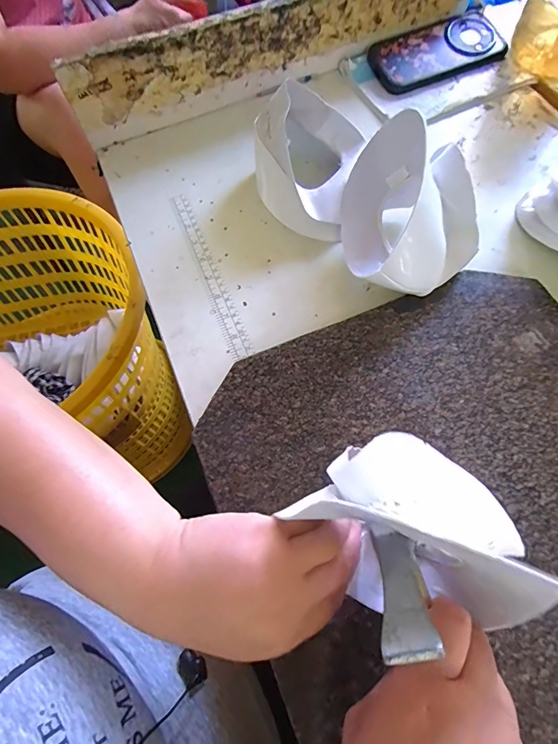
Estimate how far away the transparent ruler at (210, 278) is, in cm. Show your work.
Opposite edges: (181, 194), (243, 358)
True size ≈ 18.3 cm
Size in the image = √((243 − 181)² + (358 − 194)²) = 175 px
Focal length ≈ 390 px
Depth = focal length × true size / size in the image = 390 × 18.3 / 175 = 40.8 cm
